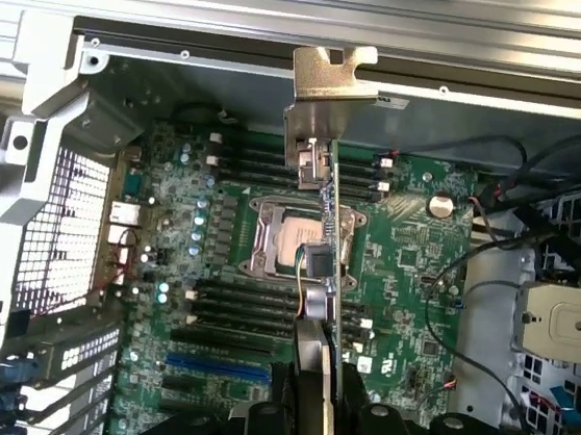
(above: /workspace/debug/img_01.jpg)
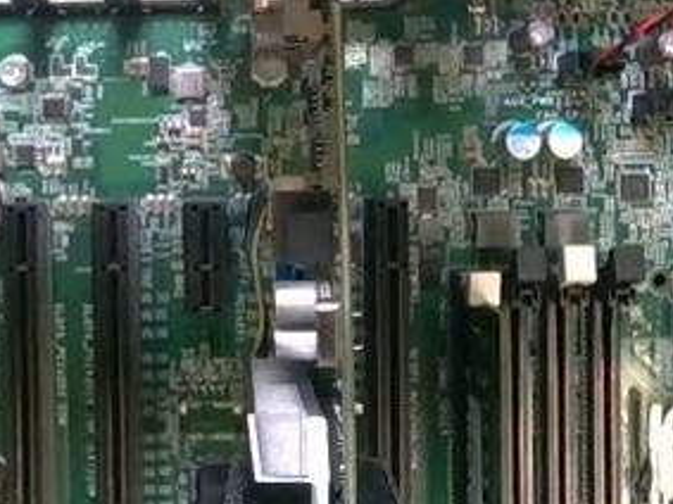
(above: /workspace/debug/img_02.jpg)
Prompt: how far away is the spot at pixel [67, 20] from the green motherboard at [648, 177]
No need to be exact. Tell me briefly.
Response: 138 millimeters

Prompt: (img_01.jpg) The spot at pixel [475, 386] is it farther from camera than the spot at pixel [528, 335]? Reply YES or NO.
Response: YES.

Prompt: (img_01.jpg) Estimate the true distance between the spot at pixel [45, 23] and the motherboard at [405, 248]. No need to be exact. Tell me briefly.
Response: Roughly 302 millimeters in a straight line.

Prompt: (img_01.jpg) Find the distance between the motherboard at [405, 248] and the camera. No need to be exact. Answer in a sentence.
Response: It's 358 millimeters away.

